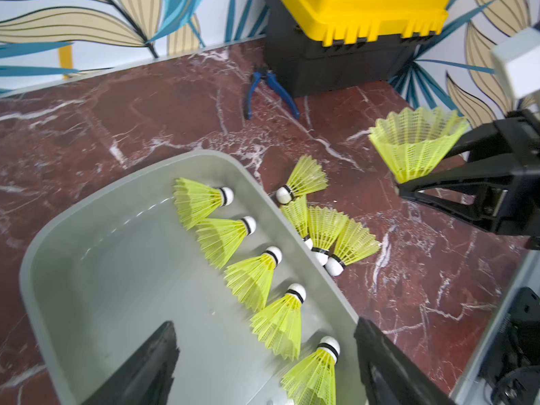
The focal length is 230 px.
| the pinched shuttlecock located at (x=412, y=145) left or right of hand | right |
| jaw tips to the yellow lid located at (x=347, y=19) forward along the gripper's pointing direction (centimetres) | 38.7 |
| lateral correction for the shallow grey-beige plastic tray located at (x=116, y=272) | left |
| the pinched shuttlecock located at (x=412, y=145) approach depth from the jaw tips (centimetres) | 12.9 |
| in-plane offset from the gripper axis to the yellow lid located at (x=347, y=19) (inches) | right by 5.1 / up by 6.5 |
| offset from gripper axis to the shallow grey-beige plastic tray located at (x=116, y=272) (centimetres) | left by 18.7 / down by 11.5 |
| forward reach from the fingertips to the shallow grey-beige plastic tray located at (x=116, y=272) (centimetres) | 15.3 |
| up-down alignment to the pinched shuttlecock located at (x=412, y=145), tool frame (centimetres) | up by 4.0 |
